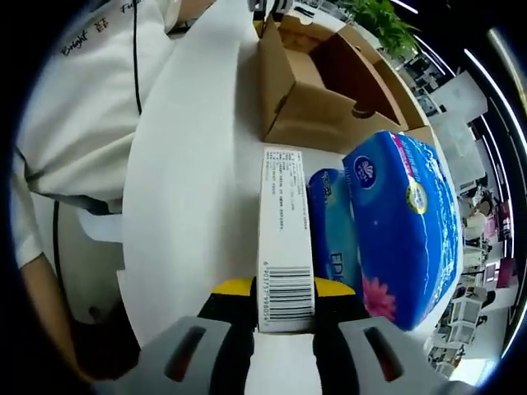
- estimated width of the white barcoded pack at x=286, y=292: 2.9 cm
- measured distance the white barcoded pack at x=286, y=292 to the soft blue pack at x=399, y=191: 8.6 cm
